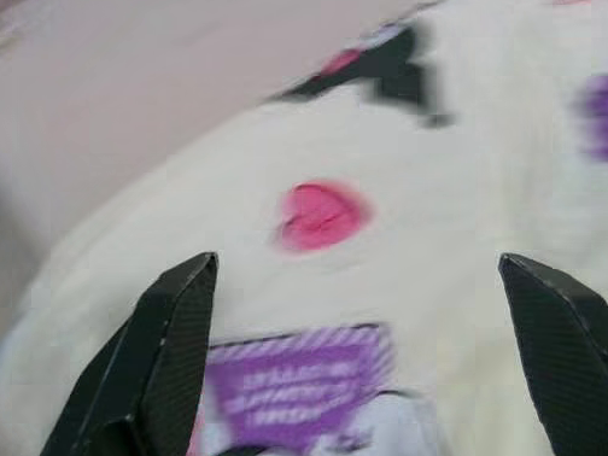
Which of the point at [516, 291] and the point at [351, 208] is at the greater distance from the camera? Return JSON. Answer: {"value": "point at [351, 208]"}
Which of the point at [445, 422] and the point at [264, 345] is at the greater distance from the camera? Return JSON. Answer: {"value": "point at [264, 345]"}
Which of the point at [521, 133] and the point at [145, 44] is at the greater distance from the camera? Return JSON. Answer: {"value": "point at [145, 44]"}
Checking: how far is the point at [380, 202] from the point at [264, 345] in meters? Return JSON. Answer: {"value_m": 0.140}
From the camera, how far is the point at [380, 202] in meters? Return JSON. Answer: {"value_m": 0.379}
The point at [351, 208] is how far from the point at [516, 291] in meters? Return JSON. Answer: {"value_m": 0.279}
